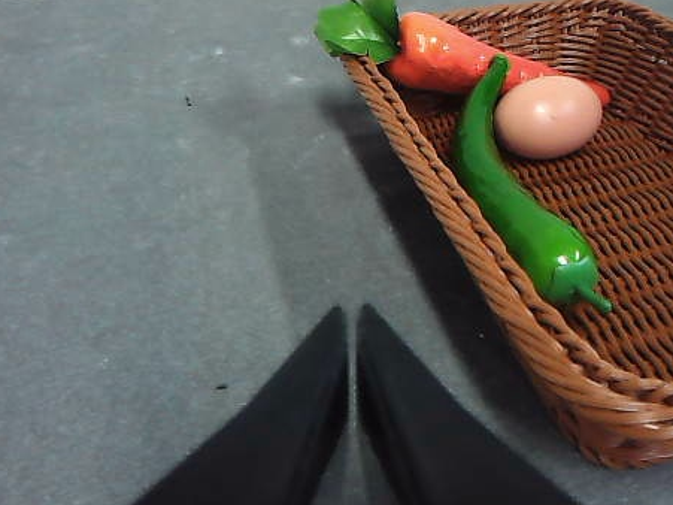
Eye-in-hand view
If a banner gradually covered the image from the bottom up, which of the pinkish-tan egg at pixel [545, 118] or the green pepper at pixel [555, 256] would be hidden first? the green pepper
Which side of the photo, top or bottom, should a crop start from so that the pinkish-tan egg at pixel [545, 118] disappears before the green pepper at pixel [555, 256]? top
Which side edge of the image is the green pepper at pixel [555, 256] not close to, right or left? left
